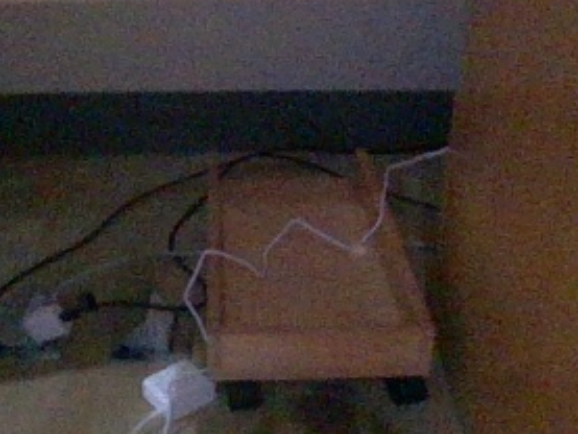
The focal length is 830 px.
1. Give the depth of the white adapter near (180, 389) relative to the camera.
Looks like 96.0 cm.
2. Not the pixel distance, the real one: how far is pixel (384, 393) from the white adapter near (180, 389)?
It's about 24.1 cm.
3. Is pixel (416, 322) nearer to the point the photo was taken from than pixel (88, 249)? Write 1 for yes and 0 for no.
1
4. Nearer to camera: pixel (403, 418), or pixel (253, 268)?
Pixel (403, 418), by the look of it.
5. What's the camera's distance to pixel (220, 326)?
Around 97.7 cm.
